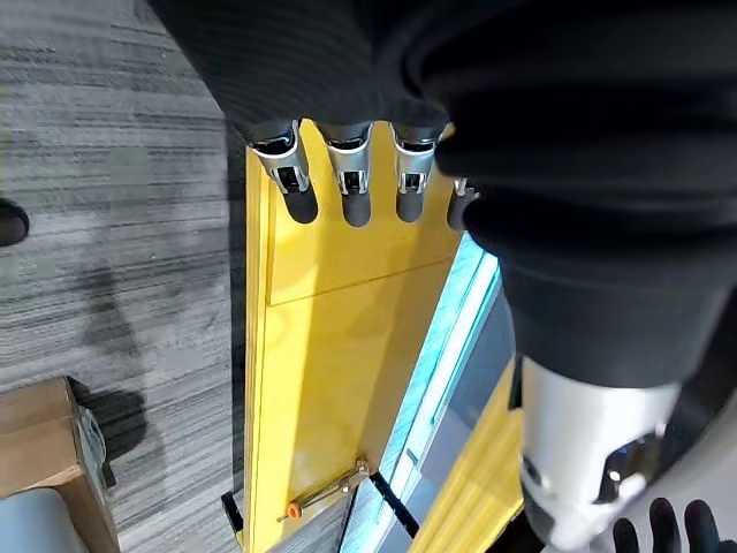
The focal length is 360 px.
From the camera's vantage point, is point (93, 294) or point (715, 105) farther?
point (93, 294)

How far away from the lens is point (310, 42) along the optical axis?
0.062 meters

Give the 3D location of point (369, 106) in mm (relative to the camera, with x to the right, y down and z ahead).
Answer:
(-2, -41, 78)

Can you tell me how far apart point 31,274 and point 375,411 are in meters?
0.739

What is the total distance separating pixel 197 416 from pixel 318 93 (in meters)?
0.908

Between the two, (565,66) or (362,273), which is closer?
(565,66)

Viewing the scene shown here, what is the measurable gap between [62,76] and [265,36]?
0.533 meters

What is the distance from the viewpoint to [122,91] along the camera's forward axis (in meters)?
0.450

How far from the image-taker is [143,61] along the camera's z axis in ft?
1.470

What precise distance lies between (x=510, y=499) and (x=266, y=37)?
25.4 cm

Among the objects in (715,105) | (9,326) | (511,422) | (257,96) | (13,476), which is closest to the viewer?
(715,105)

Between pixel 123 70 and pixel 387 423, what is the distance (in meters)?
0.954

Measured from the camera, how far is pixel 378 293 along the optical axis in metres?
0.664

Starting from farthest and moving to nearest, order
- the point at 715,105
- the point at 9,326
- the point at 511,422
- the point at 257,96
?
the point at 9,326 > the point at 511,422 > the point at 257,96 > the point at 715,105

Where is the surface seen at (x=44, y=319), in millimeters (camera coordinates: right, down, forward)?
(-486, 31, 525)

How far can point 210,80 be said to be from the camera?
7.4 cm

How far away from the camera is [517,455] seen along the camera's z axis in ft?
0.696

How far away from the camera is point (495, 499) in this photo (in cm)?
23.3

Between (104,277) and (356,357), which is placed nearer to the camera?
(104,277)

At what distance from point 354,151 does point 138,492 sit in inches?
39.83

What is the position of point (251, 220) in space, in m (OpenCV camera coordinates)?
(-0.158, -0.097, 0.452)

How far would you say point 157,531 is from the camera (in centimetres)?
95.4

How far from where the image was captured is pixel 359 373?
0.785 m
